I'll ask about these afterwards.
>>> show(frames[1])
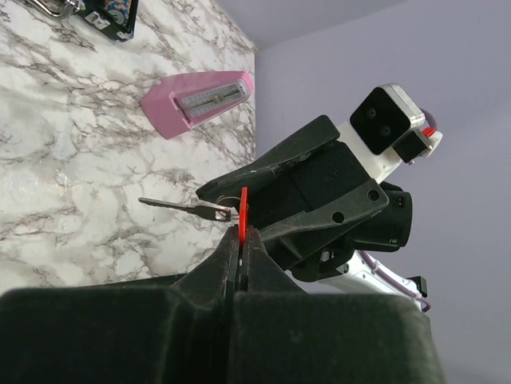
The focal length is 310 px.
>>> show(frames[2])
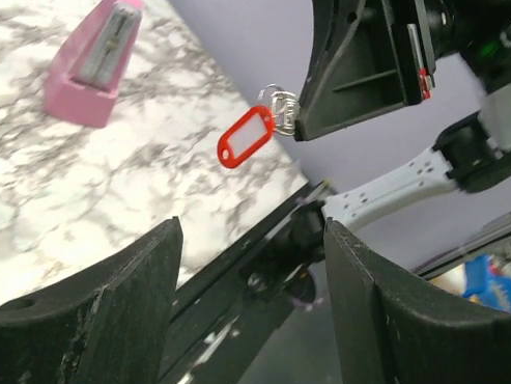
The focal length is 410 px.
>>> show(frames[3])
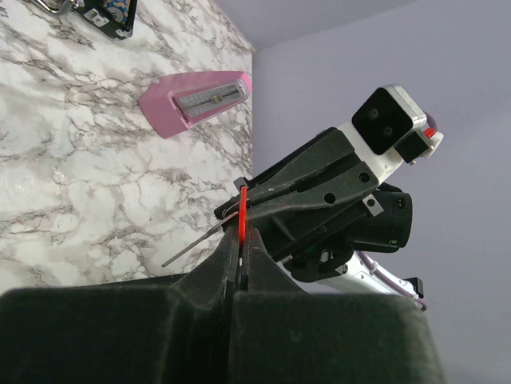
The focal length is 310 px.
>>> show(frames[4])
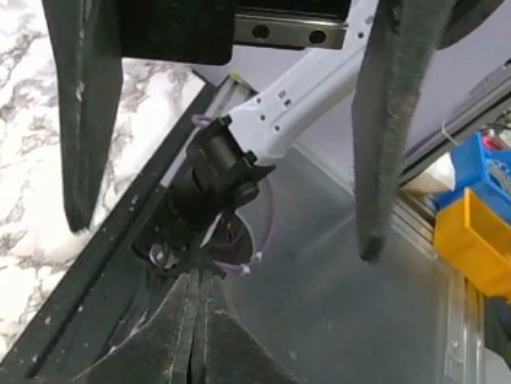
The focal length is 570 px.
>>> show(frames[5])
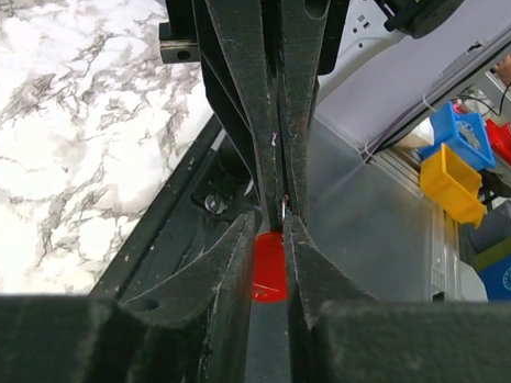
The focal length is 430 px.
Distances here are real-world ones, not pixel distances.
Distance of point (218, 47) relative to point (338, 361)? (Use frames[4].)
59.8 cm
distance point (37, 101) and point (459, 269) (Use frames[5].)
85.3 cm
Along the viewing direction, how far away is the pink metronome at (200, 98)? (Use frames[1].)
56.6 cm
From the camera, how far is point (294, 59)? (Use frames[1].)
101.5 cm
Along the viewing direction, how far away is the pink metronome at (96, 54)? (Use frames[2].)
55.6 cm
